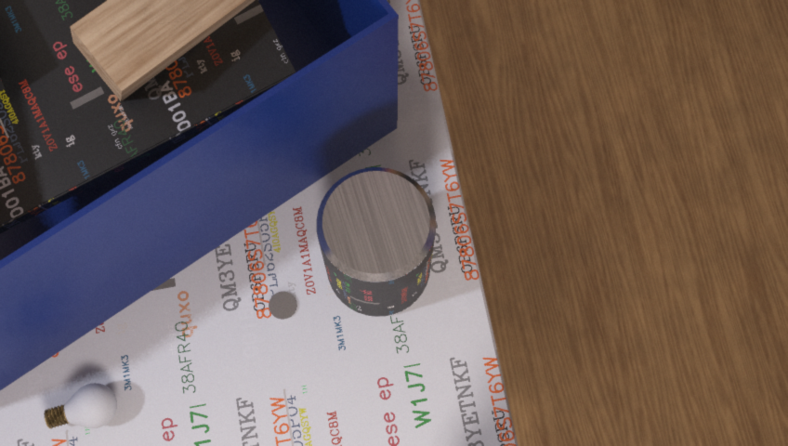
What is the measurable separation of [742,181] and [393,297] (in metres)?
1.05

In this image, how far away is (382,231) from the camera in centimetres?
60.3

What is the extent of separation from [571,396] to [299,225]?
0.83m

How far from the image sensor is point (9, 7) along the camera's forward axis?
647 millimetres

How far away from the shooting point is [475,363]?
2.261ft

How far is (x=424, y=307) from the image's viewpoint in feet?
2.30

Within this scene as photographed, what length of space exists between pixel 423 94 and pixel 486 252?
2.550 ft

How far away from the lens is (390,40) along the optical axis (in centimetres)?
60.3

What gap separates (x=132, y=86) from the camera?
0.60 meters

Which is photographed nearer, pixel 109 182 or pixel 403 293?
pixel 403 293

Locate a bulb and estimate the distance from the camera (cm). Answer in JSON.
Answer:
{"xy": [85, 408], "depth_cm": 65.0}

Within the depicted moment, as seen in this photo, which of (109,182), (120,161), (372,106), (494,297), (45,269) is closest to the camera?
(45,269)

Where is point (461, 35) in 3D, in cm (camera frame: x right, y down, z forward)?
(11.0, -30.6, 161.5)

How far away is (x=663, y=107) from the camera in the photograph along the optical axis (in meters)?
1.58

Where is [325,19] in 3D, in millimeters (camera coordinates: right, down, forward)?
(-50, -148, 718)

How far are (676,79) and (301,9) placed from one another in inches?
38.62

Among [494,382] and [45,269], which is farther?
[494,382]

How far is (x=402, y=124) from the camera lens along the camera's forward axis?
0.74m
